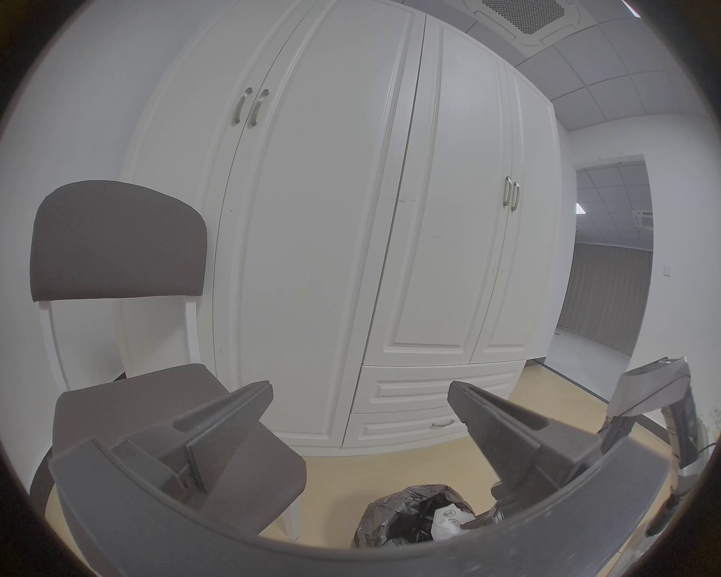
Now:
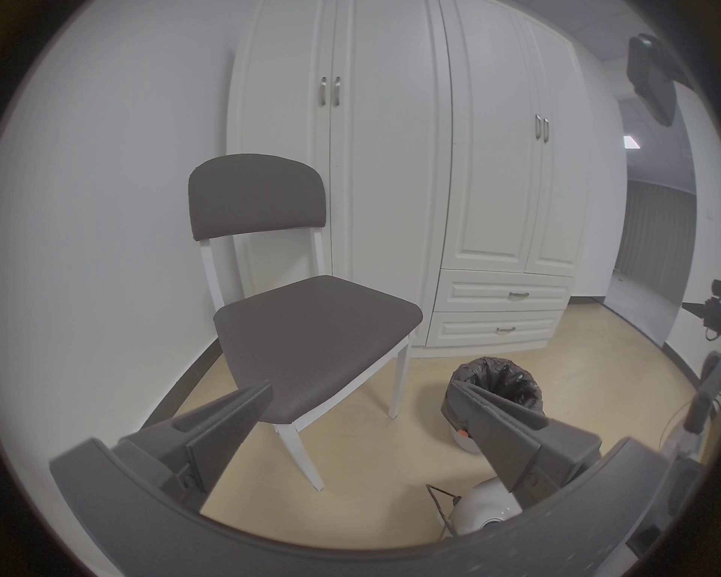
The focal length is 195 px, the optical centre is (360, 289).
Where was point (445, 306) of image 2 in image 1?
[366, 407]
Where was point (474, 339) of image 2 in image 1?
[403, 437]
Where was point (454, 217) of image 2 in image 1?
[386, 301]
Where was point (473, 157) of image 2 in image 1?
[423, 222]
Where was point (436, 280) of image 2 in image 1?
[354, 379]
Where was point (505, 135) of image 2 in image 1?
[468, 198]
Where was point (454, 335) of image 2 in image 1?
[378, 435]
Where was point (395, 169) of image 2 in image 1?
[311, 226]
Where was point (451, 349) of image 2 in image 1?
[374, 448]
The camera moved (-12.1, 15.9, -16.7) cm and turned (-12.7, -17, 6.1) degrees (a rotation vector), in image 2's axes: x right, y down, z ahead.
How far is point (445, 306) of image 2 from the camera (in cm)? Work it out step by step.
Match in image 1: (366, 407)
Lens distortion: too large to triangulate
Estimated depth ~ 74.9 cm
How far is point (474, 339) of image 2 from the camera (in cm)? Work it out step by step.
Match in image 1: (403, 437)
Lens distortion: too large to triangulate
Estimated depth ~ 81.4 cm
